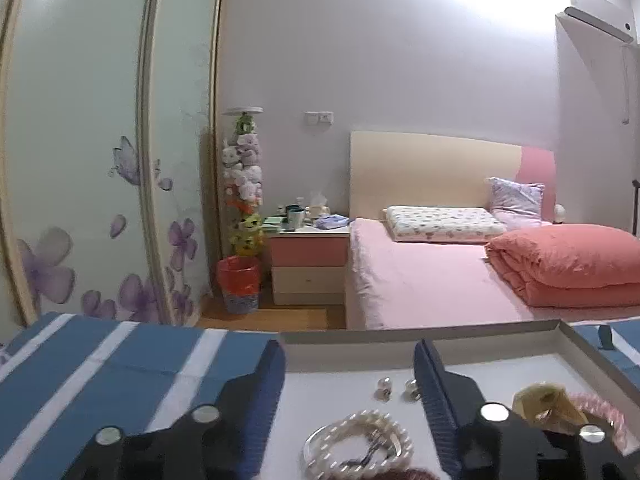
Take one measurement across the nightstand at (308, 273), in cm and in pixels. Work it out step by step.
Real size ≈ 45.8 cm
Opposite edges: (308, 225), (308, 304)
Apparent size = 304 − 225 = 79 px
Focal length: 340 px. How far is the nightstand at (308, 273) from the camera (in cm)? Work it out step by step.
Distance from the camera = focal length × real size / apparent size = 340 × 45.8 / 79 = 197.1 cm
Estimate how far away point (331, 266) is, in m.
1.906
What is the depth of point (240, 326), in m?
1.757
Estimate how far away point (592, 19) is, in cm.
160.4
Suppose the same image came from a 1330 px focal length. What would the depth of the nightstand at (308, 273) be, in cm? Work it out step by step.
Distance from the camera = focal length × real size / apparent size = 1330 × 45.8 / 79 = 771.1 cm
